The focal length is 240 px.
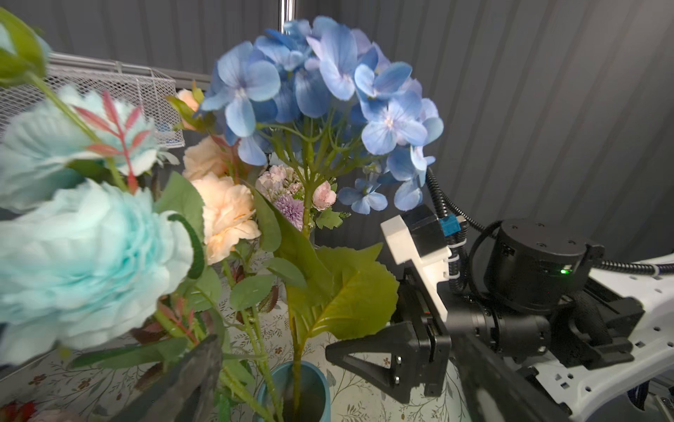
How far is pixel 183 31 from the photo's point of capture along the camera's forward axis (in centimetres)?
49.6

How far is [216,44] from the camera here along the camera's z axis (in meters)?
0.56

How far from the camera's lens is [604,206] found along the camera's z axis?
1.539 feet

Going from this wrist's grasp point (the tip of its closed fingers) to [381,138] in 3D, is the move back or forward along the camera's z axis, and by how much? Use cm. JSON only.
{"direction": "forward", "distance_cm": 4.5}

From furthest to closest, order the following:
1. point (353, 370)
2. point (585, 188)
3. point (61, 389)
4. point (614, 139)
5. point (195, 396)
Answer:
point (585, 188) > point (614, 139) > point (61, 389) > point (353, 370) > point (195, 396)

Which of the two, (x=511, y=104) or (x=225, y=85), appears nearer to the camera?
(x=225, y=85)

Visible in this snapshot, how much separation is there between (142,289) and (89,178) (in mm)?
62

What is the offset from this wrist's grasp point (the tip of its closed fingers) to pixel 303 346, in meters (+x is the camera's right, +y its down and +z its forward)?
(-0.030, 0.063, 0.118)

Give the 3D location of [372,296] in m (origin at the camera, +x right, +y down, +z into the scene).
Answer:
(0.027, 0.061, 0.181)

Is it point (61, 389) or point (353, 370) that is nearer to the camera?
point (353, 370)

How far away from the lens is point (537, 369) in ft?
1.15

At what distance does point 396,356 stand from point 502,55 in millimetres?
573

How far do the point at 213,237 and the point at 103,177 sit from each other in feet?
0.21

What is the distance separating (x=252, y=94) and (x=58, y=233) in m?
0.10

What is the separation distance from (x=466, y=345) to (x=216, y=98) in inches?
6.86

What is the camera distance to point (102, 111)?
11.2 centimetres

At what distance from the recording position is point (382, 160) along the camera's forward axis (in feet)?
0.51

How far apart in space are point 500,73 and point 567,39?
103 millimetres

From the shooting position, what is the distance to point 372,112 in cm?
13.7

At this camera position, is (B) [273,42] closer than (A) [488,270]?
Yes

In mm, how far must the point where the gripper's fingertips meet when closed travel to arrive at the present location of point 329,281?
82

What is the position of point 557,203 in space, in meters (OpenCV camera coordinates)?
(0.470, -0.015, 0.504)

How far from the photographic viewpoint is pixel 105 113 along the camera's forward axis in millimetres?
113

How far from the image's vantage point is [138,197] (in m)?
0.11

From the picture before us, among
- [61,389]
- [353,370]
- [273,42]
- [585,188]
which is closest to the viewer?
[273,42]

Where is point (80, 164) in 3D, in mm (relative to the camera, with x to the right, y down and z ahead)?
(-121, -21, 111)

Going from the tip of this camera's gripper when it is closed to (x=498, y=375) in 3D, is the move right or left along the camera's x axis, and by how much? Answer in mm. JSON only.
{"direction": "right", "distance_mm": 49}
